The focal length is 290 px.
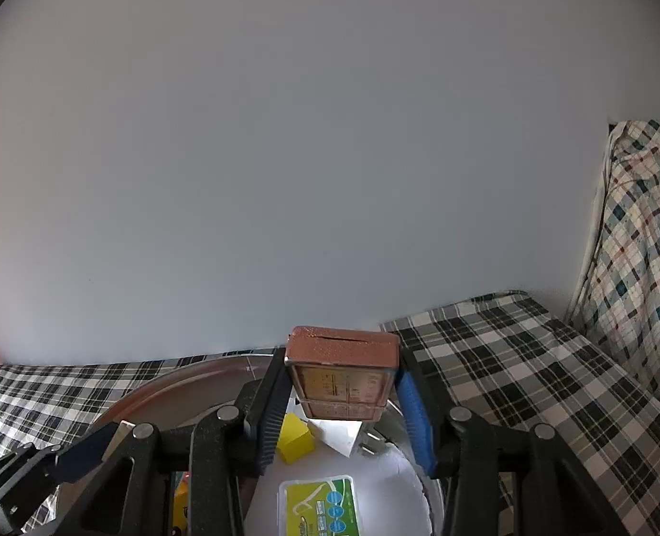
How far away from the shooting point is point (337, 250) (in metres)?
0.34

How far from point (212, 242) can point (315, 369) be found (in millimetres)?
264

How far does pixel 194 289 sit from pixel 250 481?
0.24 metres

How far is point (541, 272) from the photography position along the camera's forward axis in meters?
0.39

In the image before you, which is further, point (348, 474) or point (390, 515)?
point (348, 474)

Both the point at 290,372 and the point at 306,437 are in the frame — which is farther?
the point at 306,437

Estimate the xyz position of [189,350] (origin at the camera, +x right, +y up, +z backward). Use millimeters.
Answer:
(-196, -112, -362)

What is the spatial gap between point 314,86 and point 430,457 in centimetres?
32.5

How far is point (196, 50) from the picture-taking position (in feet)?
0.78

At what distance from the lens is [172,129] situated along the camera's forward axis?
27.0cm

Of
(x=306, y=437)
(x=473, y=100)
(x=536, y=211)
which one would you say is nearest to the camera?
(x=306, y=437)

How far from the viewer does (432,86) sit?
0.915ft

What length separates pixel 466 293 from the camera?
0.38 meters

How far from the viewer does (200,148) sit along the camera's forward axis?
282mm

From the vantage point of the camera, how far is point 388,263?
0.35m

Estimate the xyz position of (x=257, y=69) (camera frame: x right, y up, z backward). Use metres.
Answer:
(-0.080, 0.214, -0.258)

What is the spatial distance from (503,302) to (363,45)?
0.39 meters

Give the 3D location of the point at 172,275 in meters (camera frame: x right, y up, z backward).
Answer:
(-0.196, -0.007, -0.327)

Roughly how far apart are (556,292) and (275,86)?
536 millimetres

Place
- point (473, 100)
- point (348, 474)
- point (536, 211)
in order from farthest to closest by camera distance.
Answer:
point (536, 211)
point (473, 100)
point (348, 474)

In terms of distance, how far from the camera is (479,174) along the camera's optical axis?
0.32 meters

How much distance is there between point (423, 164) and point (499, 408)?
271mm

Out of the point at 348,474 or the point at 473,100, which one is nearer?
the point at 348,474
